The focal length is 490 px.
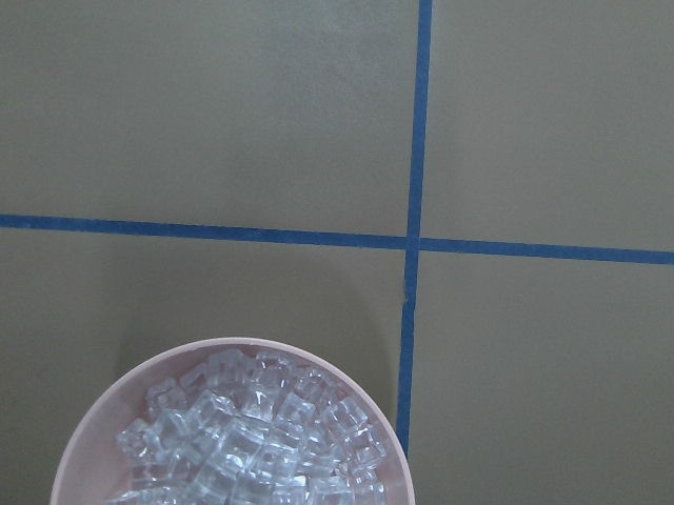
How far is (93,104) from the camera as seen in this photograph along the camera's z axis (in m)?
0.371

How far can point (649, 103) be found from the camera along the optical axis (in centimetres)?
38.4

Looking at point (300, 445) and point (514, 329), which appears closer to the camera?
point (300, 445)

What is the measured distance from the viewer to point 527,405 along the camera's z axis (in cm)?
37.2

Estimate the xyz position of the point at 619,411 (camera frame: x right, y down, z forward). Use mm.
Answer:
(217, 124, 374)

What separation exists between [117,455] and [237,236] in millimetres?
167

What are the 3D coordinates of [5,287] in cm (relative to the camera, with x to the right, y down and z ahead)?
(-24.9, 2.8, 36.4)

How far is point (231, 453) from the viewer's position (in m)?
0.309

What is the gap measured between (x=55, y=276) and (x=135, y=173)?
0.320ft

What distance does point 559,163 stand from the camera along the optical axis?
1.247ft

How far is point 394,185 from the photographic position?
37.5 cm

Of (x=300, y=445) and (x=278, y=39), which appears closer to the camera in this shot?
(x=300, y=445)

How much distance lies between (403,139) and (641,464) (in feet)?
1.021

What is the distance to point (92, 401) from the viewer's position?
0.362 meters

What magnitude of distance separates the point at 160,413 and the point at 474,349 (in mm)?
228

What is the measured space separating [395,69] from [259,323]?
22.2cm

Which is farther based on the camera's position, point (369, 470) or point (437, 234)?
point (437, 234)

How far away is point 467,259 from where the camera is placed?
37.5 centimetres

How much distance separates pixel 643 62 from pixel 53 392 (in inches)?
20.58

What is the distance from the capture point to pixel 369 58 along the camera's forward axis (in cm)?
37.9

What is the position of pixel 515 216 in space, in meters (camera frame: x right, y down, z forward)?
(0.137, -0.027, 0.377)
